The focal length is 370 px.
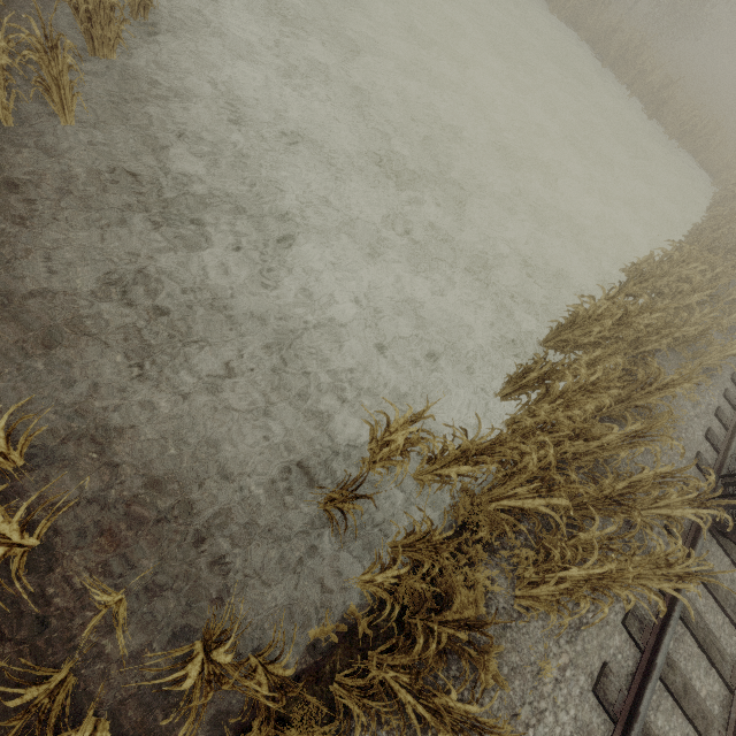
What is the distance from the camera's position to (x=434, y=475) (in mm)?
4863

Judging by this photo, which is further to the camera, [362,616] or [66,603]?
[362,616]

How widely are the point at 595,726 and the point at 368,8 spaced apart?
1731cm

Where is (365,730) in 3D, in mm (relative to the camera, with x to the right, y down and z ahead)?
(-23, 2885, 2926)

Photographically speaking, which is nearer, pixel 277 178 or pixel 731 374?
pixel 277 178

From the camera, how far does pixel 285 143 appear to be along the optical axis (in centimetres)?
730

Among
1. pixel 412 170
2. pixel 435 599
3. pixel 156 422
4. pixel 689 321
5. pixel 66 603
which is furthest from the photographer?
pixel 689 321

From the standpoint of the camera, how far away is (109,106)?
579 centimetres

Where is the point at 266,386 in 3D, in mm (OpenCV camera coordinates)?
(-1405, 262, 5082)

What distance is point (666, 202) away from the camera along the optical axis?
1712 centimetres

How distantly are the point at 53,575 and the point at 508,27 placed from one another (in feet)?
83.8

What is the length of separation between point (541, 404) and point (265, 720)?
17.2 ft

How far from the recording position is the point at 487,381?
23.2 feet

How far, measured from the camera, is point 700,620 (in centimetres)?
559

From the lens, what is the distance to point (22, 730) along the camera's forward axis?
2.98 meters

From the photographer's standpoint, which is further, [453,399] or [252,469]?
[453,399]

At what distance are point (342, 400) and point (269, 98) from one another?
6.64 meters

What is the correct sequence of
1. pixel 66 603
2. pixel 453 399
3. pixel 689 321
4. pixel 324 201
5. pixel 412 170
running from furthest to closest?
pixel 689 321 > pixel 412 170 > pixel 324 201 > pixel 453 399 > pixel 66 603

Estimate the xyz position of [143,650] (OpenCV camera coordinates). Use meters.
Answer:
(-2.13, 2.67, 3.48)

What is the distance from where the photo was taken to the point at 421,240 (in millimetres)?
7984

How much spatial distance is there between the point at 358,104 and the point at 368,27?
4257 millimetres

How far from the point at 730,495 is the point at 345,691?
19.9 feet

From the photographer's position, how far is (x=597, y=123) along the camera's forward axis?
58.2ft
